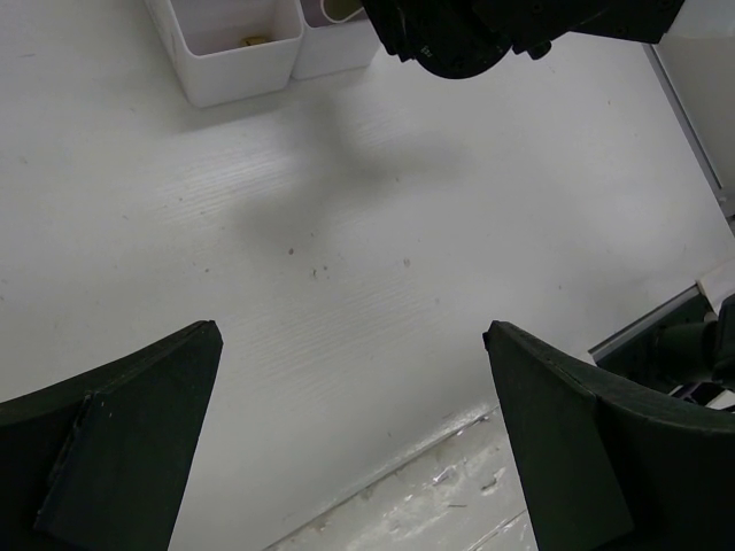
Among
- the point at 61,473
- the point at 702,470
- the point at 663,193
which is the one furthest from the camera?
the point at 663,193

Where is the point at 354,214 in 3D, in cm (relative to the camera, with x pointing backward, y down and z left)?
(-41.5, -6.3, 1.5)

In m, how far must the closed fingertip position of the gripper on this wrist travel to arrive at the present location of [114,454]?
0.078

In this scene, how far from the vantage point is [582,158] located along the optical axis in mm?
529

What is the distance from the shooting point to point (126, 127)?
1.187 ft

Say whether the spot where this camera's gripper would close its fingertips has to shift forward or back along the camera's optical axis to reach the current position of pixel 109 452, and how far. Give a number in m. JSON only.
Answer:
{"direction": "back", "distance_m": 0.062}

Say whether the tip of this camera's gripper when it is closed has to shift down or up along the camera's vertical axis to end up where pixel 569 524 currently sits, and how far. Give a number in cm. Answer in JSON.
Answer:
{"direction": "down", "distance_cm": 3.3}

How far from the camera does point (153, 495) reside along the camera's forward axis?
10.5 cm

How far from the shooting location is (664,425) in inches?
2.44

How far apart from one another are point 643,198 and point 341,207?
392 millimetres

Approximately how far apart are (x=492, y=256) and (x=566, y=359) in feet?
1.199

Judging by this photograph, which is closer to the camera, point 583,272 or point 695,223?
point 583,272

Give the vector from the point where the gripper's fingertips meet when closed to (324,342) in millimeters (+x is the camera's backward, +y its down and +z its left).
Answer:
(-234, 35, 34)

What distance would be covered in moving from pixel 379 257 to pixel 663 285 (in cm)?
36.4

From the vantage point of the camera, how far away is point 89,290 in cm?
33.1

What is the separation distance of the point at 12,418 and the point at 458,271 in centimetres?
39.9

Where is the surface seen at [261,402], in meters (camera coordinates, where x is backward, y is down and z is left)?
(-0.357, 0.096, 0.087)

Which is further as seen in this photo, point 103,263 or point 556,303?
point 556,303

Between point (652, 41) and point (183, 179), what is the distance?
32.9cm

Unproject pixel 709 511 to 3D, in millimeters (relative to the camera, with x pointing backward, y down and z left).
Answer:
(-57, 29, -43)

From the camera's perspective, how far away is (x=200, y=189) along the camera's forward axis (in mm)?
373

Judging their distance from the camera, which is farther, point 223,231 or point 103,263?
point 223,231

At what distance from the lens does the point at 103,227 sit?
1.123ft

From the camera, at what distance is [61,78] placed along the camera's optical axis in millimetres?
352

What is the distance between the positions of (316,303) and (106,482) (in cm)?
30.1

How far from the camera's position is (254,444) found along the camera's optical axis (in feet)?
1.146

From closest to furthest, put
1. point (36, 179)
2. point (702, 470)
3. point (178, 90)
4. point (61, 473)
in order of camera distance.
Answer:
point (702, 470)
point (61, 473)
point (36, 179)
point (178, 90)
